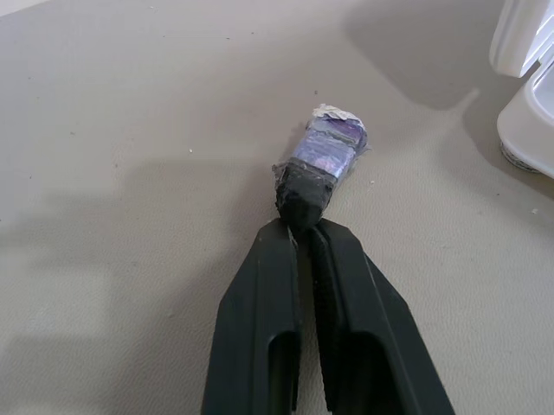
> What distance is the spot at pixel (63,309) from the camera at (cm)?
The spot at pixel (63,309) sits about 9.1 centimetres away.
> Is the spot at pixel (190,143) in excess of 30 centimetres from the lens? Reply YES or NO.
NO
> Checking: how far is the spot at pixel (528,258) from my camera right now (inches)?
Roughly 3.8 inches.
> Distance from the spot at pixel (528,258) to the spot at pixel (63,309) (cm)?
It's about 13.1 centimetres.
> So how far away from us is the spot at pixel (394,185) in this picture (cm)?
11.1 centimetres.
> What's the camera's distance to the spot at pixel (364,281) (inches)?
2.6 inches, roughly.
